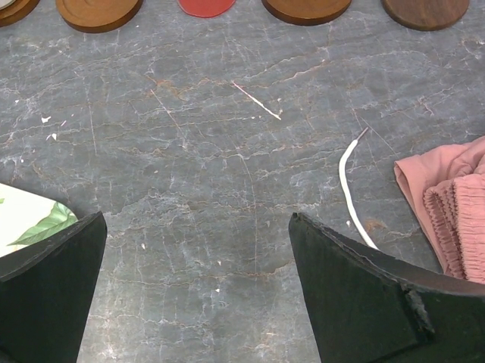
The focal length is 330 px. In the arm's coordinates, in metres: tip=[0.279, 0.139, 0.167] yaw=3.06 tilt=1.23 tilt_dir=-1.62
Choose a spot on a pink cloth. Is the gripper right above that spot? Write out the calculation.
Pink cloth: pixel (459, 181)
Going straight down, the gripper lands at: (214, 259)
Gap right in the picture ~ 0.195 m
Gap up in the picture ~ 0.053 m
Picture right, in the arm's axes = (cos(yaw), sin(yaw)) = (cos(3.06), sin(3.06)) = (-0.997, 0.082)
Picture up, in the arm's axes = (-sin(yaw), cos(yaw)) = (-0.082, -0.997)
Move = gap right * picture right + gap up * picture up = 0.195 * (-0.997, 0.082) + 0.053 * (-0.082, -0.997) = (-0.199, -0.037) m
Target = tip + move = (0.279, 0.139) + (-0.199, -0.037) = (0.080, 0.102) m
Length of the move = sqrt((-0.199)**2 + (-0.037)**2) = 0.202 m
Lined up (within 0.02 m)? 0.202 >= 0.02, so no
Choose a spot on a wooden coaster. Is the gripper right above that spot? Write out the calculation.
Wooden coaster: pixel (425, 15)
Going straight down, the gripper lands at: (214, 259)
Gap right in the picture ~ 0.235 m
Gap up in the picture ~ 0.259 m
Picture right, in the arm's axes = (cos(yaw), sin(yaw)) = (cos(3.06), sin(3.06)) = (-0.997, 0.082)
Picture up, in the arm's axes = (-sin(yaw), cos(yaw)) = (-0.082, -0.997)
Move = gap right * picture right + gap up * picture up = 0.235 * (-0.997, 0.082) + 0.259 * (-0.082, -0.997) = (-0.256, -0.239) m
Target = tip + move = (0.279, 0.139) + (-0.256, -0.239) = (0.023, -0.100) m
Length of the move = sqrt((-0.256)**2 + (-0.239)**2) = 0.350 m
Lined up (within 0.02 m)? 0.350 >= 0.02, so no
